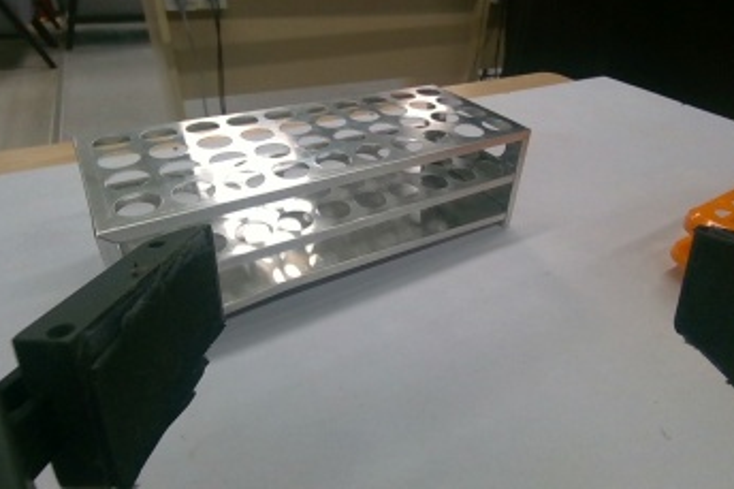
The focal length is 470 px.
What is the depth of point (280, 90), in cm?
173.2
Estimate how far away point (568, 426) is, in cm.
20.5
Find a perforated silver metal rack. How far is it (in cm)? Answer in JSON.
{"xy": [327, 184], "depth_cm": 23.0}
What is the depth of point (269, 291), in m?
0.24
